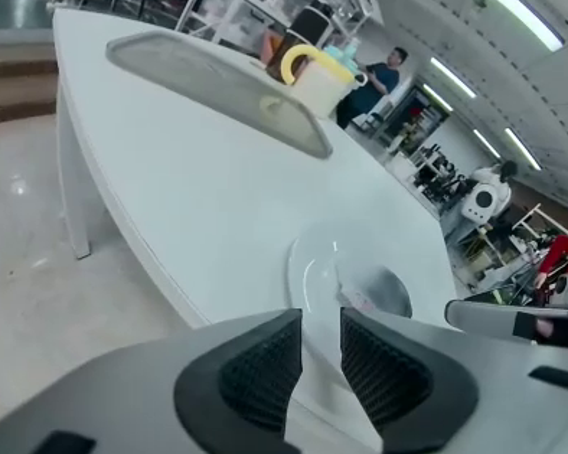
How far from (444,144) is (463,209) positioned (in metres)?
2.530

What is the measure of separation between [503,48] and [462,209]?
251.0 centimetres

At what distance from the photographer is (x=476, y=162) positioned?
3139 mm

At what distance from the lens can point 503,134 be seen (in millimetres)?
2789

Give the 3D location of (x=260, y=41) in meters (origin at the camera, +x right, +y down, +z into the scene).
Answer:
(-0.284, -1.655, 1.574)

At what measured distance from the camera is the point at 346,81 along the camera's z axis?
43.3cm

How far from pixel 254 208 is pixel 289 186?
0.061 metres

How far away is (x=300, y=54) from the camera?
0.421 meters

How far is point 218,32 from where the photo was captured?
4.274ft

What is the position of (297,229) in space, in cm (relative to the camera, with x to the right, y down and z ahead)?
(1.1, 0.3, 18.7)

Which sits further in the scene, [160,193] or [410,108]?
[410,108]

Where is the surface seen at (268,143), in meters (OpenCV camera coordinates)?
(-0.021, -0.103, 0.260)

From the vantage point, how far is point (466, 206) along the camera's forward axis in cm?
169.1

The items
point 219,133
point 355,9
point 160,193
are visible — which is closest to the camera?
point 160,193

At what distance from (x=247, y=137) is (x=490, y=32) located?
380.1 cm

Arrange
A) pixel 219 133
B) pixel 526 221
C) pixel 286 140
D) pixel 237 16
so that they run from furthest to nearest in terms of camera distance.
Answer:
pixel 526 221, pixel 237 16, pixel 286 140, pixel 219 133

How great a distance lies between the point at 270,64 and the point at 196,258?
626 millimetres

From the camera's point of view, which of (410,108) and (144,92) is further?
(410,108)

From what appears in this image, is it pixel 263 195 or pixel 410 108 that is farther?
pixel 410 108

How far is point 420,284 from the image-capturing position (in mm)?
239

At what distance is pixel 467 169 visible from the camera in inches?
127.56

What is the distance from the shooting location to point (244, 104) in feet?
0.945

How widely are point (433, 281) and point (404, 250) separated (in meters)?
0.065
